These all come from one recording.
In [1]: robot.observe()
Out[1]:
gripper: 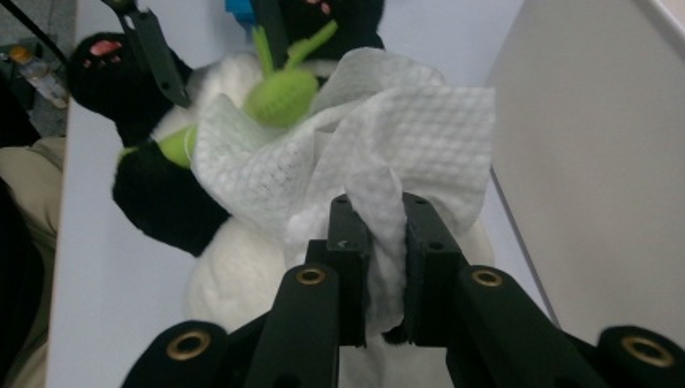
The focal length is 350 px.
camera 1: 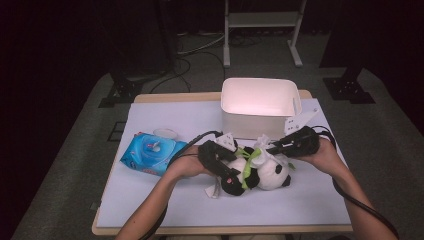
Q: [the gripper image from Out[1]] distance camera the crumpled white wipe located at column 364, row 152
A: The depth is 10.0cm.
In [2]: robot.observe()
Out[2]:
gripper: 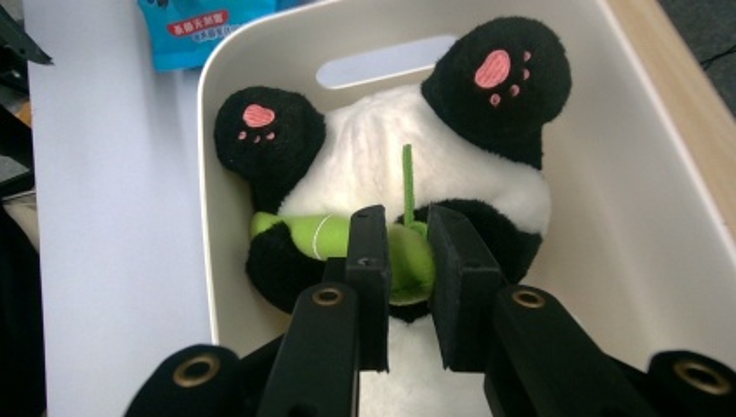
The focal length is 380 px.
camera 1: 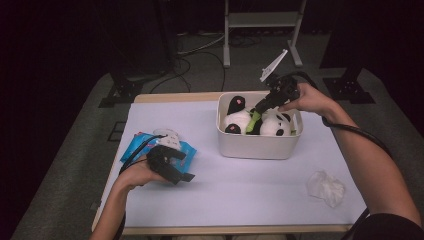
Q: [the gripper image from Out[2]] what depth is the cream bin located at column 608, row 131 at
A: That's 17.6cm.
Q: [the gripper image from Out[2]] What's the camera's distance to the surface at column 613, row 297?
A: The depth is 20.3cm.
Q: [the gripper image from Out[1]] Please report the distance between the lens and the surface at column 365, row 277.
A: About 7.9cm from the camera.
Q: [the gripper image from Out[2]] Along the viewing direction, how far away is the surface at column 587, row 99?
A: Around 18.4cm.
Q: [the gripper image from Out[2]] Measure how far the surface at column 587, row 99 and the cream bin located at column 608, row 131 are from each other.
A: Best guess: 2.0cm.
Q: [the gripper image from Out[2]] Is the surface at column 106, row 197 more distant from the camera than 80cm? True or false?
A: False
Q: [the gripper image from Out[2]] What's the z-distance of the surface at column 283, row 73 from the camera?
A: It's about 19.9cm away.
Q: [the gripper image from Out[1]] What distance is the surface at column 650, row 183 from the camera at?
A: Approximately 13.6cm.
